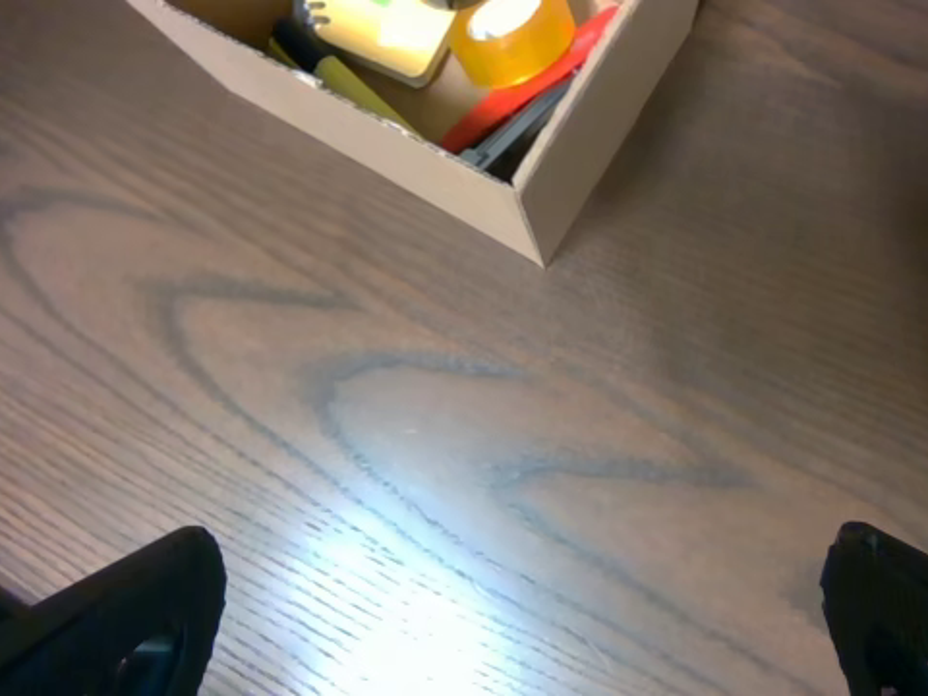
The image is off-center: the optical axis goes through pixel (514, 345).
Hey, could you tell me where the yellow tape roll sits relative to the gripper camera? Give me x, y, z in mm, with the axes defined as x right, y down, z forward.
0, -128, 258
